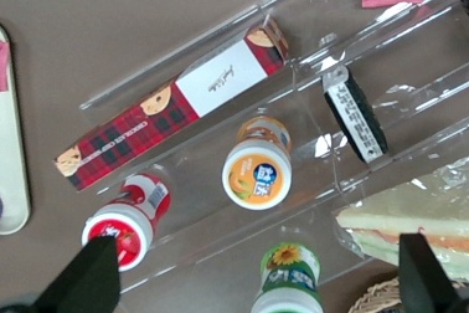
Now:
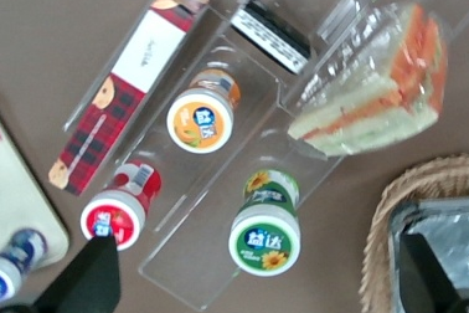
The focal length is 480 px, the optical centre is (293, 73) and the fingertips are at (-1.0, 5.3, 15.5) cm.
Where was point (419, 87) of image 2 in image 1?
out of view
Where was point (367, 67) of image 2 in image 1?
[465, 200]
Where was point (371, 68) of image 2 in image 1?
out of view
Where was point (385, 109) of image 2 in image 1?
out of view
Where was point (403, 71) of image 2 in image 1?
out of view
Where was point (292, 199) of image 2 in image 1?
[316, 284]
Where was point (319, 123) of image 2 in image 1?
[384, 228]
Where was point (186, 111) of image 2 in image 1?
[250, 161]
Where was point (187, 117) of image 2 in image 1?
[248, 168]
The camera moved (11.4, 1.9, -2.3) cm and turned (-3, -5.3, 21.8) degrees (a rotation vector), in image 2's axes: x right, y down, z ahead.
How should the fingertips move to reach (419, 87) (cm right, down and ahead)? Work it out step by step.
Same point in image 1: out of view, so can't triangulate
Estimated depth ≈ 31.6 cm
Right of the camera = (x - centre x) · depth / focal length = (419 - 293) · 31.6 / 480 = 8.3 cm
Down from the camera = (y - centre y) · depth / focal length = (87 - 73) · 31.6 / 480 = 0.9 cm
Offset = (right, down, depth) - fingertips = (8.3, 0.9, 31.6) - (-1.0, 5.3, 15.5) = (9.3, -4.4, 16.1) cm
If I closed now, would that point be between the fingertips? no
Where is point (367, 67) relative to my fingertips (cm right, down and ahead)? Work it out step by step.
Same point in image 1: (465, 200)
Lens distortion: small
With the camera's turn undone = (465, 200) rotated by (3, 5.3, -21.8) degrees = (546, 95)
Parallax in x = 546 - 367 = 179 px
Pixels from centre = 546 - 293 = 253 px
Depth = (focal length · move right - pixels from centre · move ahead) / parallax = (480 · 11.4 - 253 · (-2.3)) / 179 = (5472 - (-581.9)) / 179 = 6053.9 / 179 = 33.8 cm
Right of the camera = (x - centre x) · depth / focal length = (367 - 293) · 33.8 / 480 = 5.2 cm
Down from the camera = (y - centre y) · depth / focal length = (67 - 73) · 33.8 / 480 = -0.4 cm
Offset = (right, down, depth) - fingertips = (5.2, -0.4, 33.8) - (-1.0, 5.3, 15.5) = (6.2, -5.7, 18.3) cm
If I closed now, would that point be between the fingertips? no
